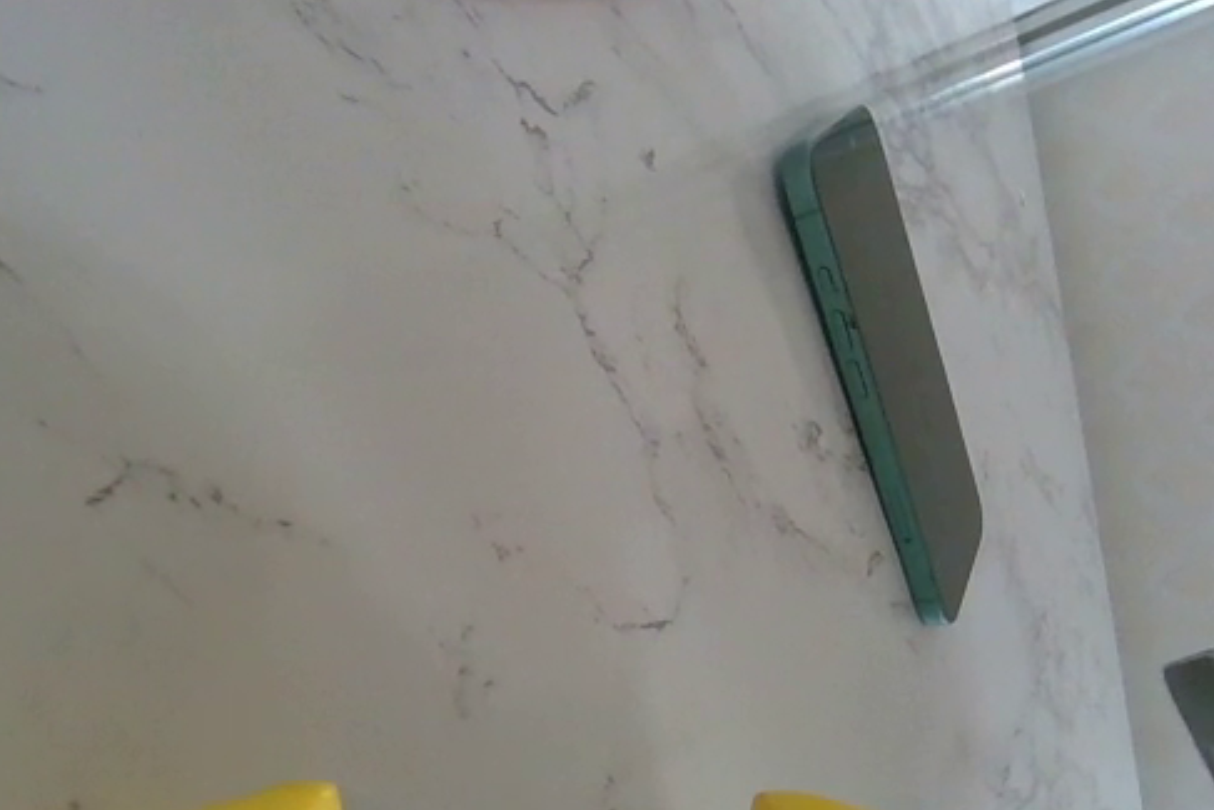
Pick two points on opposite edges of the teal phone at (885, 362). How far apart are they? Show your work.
Real size ≈ 14.4 cm
Edges: (820, 134), (957, 611)
Size in pixels = √((957 - 820)² + (611 - 134)²) = 496 px
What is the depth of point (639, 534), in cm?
17.2
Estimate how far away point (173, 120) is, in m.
0.108
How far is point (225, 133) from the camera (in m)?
0.113
